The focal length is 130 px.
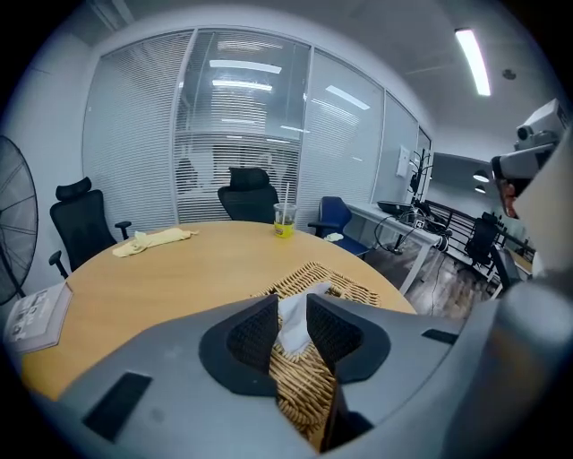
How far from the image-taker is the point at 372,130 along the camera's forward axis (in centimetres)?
124.5

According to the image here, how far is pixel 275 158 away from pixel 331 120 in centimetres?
69.8

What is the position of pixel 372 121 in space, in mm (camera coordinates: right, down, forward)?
(983, -1263, 1199)

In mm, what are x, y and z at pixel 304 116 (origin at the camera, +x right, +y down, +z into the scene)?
(142, -996, 1006)

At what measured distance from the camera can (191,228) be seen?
20.86 inches

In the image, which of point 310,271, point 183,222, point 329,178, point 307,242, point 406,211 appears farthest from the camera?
point 329,178

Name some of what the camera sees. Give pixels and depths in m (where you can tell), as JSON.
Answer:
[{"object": "tissue", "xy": [293, 316]}, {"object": "plastic cup", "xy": [285, 220], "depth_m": 0.507}, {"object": "wicker box", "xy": [351, 290], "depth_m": 0.168}, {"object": "yellow cloth", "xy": [153, 241]}]

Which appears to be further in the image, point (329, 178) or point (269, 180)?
point (329, 178)

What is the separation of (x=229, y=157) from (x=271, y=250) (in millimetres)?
925

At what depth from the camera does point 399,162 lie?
1.540 m

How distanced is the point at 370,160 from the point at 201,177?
1.787 m

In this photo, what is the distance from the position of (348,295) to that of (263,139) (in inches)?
47.56

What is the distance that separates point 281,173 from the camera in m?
1.157

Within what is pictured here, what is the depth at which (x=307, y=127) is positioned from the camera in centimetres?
105.2

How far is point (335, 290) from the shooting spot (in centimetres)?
16.8

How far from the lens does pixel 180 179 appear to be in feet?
2.835

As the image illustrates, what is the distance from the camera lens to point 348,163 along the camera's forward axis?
131.6cm

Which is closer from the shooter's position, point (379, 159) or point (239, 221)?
point (239, 221)
